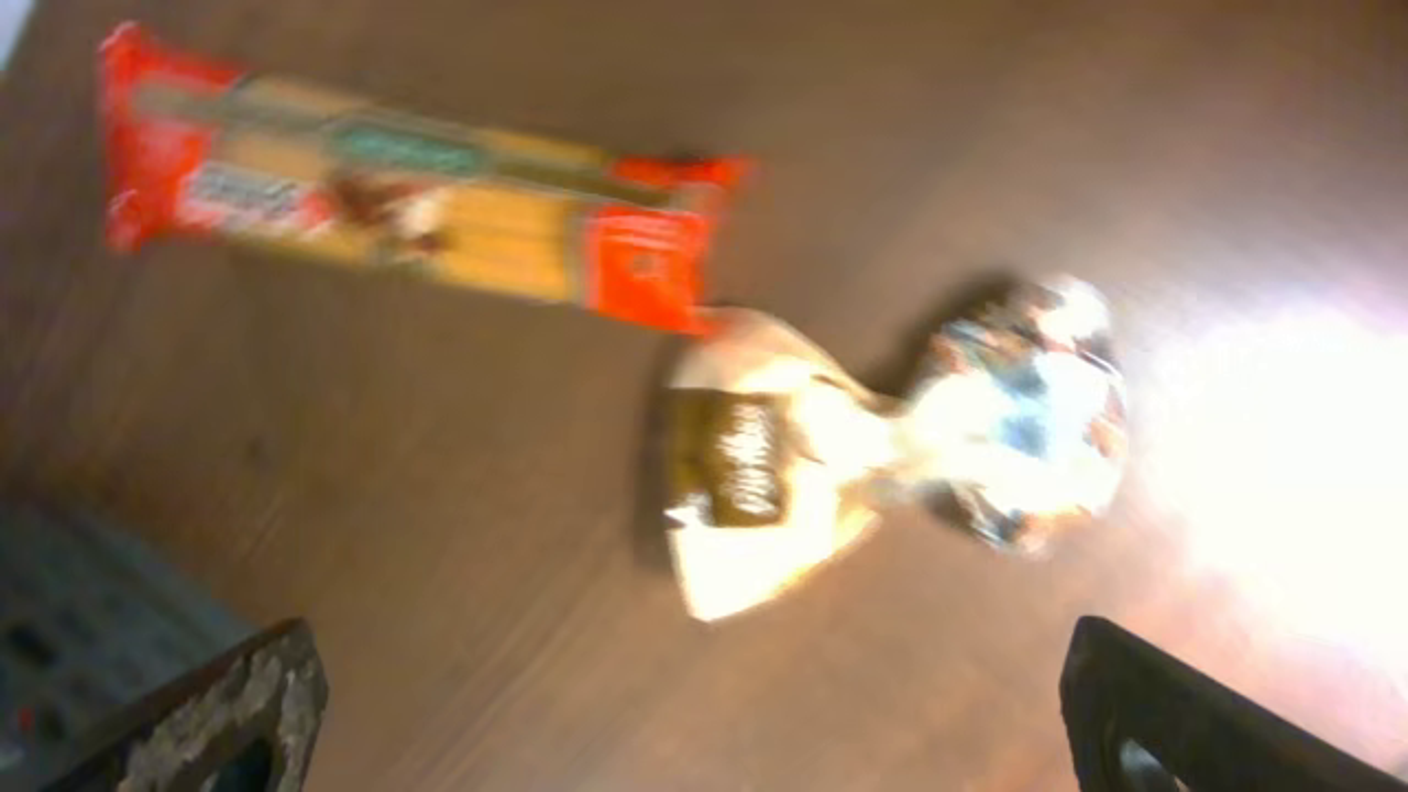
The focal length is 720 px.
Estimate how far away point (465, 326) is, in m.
0.37
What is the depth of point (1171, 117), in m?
0.32
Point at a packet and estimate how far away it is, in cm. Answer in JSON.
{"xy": [256, 157], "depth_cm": 32.7}
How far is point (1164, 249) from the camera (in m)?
0.33
